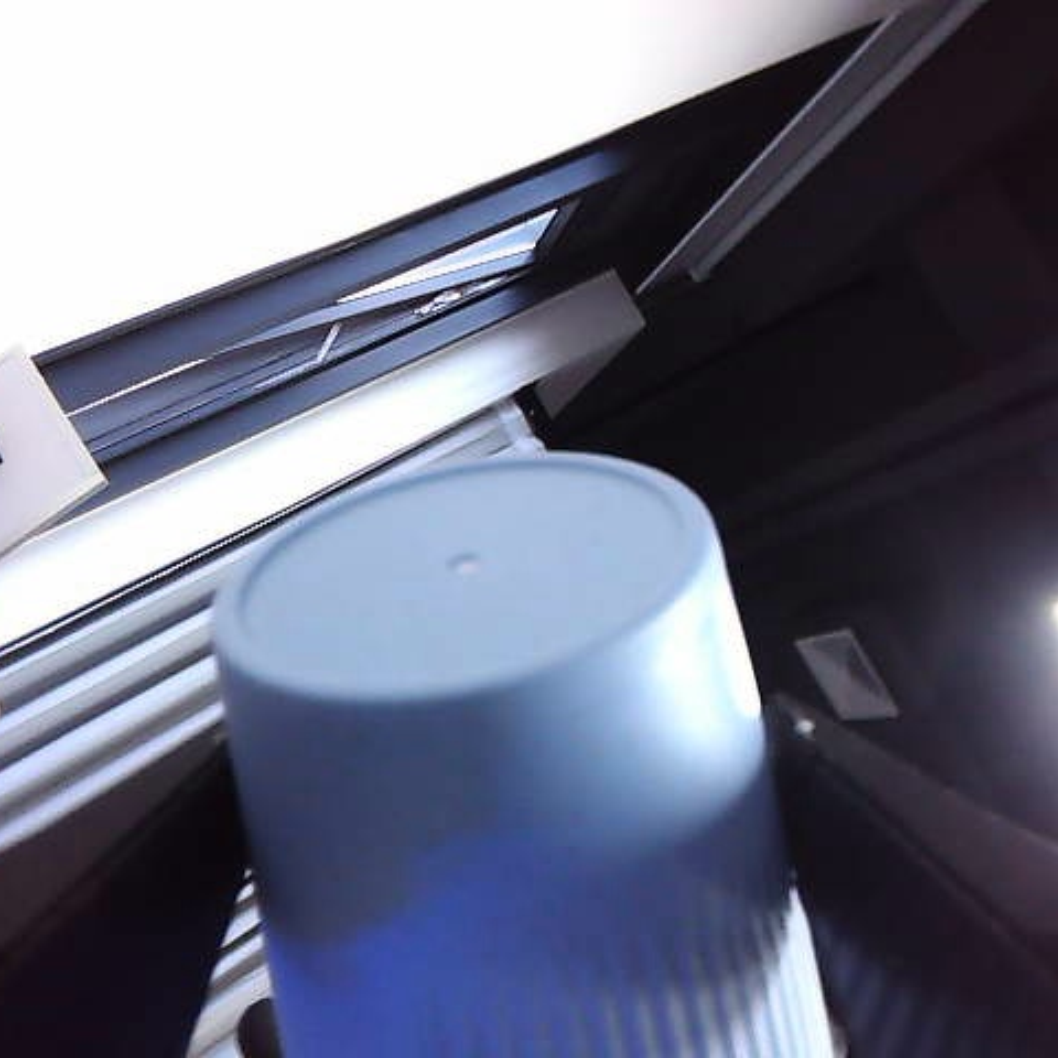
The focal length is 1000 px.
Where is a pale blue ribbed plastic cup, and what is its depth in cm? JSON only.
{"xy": [494, 728], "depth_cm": 9.2}
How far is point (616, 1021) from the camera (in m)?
0.096
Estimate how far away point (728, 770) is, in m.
0.103
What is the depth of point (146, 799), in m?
0.103
